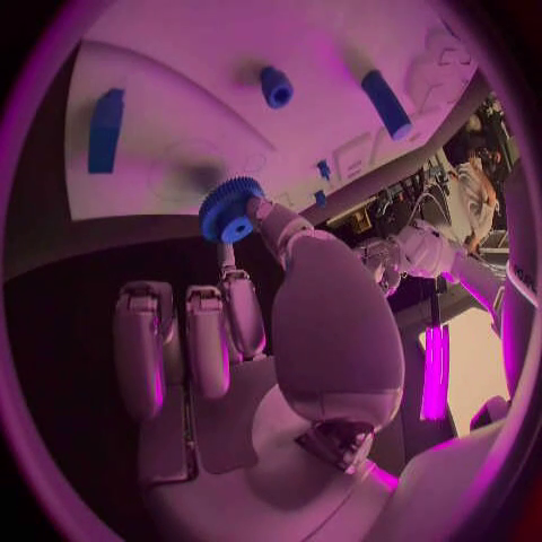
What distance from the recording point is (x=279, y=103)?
5.3cm

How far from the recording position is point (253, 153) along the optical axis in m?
0.116

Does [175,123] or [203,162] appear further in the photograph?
[203,162]

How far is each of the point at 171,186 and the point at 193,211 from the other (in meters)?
0.053

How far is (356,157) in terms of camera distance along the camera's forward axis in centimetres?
17.1

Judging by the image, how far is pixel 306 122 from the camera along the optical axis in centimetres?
9.5

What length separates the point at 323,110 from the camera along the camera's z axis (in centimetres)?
8.7

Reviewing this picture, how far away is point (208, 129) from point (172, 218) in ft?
0.342

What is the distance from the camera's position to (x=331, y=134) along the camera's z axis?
121 millimetres

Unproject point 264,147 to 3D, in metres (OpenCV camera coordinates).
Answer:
(-0.001, -0.084, 0.114)

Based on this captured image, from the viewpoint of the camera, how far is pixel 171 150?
0.076m

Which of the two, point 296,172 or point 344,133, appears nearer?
point 344,133

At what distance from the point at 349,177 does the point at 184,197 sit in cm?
27.3

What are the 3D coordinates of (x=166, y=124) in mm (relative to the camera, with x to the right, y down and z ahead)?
(-54, -64, 58)

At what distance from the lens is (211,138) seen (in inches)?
3.27

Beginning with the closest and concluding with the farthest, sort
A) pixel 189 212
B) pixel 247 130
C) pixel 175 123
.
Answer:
pixel 175 123 → pixel 247 130 → pixel 189 212

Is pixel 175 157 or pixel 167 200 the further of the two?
pixel 167 200

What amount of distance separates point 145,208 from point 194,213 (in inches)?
2.45

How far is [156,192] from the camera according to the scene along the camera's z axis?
0.330ft

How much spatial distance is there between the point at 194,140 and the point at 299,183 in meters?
0.167

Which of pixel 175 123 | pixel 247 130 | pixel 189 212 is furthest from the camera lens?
pixel 189 212

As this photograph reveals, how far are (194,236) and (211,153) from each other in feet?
0.476

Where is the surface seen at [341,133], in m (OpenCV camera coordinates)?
(0.078, -0.114, 0.122)
